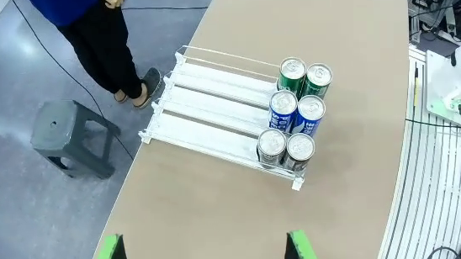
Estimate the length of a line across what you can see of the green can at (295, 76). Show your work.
Physical size ≈ 4.8 cm
Edges: (279, 74), (304, 78)
Size in the image = √((304 − 279)² + (78 − 74)²) = 25 px
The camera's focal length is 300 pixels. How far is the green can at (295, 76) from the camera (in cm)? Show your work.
Depth = focal length × physical size ÷ size in the image = 300 × 4.8 ÷ 25 = 57.6 cm
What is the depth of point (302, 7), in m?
0.78
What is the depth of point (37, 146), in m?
1.31
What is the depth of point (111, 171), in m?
1.63
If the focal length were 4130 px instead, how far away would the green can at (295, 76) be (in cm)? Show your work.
Depth = focal length × physical size ÷ size in the image = 4130 × 4.8 ÷ 25 = 793.0 cm
